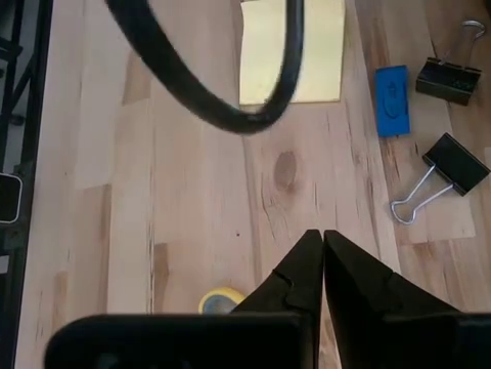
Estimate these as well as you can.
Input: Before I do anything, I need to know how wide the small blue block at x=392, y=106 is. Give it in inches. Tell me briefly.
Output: Just about 0.7 inches.
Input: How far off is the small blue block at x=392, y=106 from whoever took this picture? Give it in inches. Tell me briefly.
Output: Roughly 8.2 inches.
